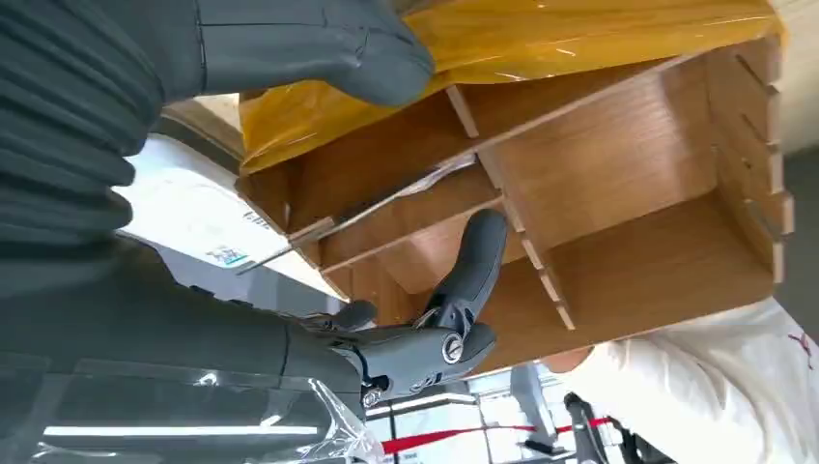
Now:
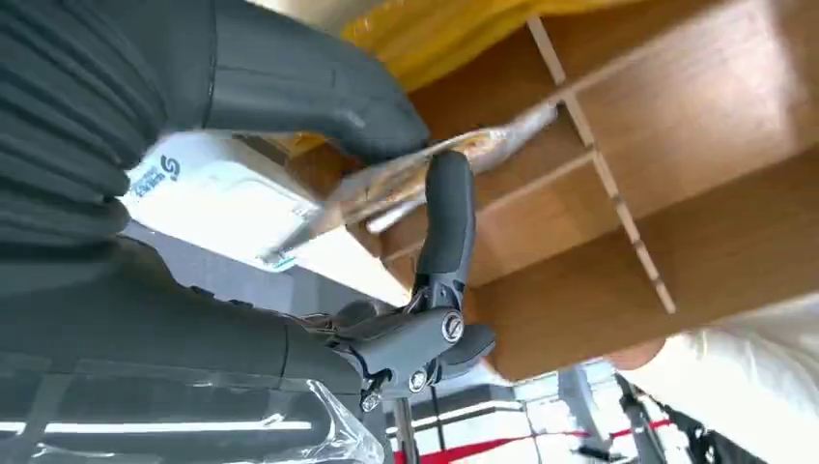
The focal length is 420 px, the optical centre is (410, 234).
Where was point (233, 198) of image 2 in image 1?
[187, 201]
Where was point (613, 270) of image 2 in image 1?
[530, 289]
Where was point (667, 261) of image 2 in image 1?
[574, 285]
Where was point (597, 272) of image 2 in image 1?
[516, 290]
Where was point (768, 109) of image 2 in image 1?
[658, 164]
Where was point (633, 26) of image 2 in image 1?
[535, 98]
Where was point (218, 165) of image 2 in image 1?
[174, 172]
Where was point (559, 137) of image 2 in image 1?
[474, 182]
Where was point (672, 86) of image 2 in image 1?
[583, 138]
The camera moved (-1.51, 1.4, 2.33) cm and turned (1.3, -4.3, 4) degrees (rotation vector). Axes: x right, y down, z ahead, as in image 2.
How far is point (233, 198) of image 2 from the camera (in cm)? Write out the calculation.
In image 1: (187, 201)
Lens distortion: small
With the camera's turn undone = (187, 201) rotated by (-1.3, 4.3, -4) degrees = (225, 226)
Disparity in y = 226 − 198 = 28 px
Pixels from centre = 226 − 234 = -8 px
Depth = (focal length × move down − pixels from centre × move ahead) ÷ disparity = (420 × 1.4 − (-8) × 2.33) ÷ 28 = (588 − (-18.64)) ÷ 28 = 606.64 ÷ 28 = 21.7 cm
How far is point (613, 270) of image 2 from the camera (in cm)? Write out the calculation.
In image 1: (530, 289)
Lens distortion: small
With the camera's turn undone = (530, 289) rotated by (-1.3, 4.3, -4) degrees = (569, 290)
Disparity in x = 569 − 613 = -44 px
Pixels from centre = 569 − 410 = 159 px
Depth = (focal length × move right − pixels from centre × move ahead) ÷ disparity = (420 × (-1.51) − 159 × 2.33) ÷ (-44) = (-634.2 − 370.47) ÷ (-44) = -1004.67 ÷ (-44) = 22.8 cm
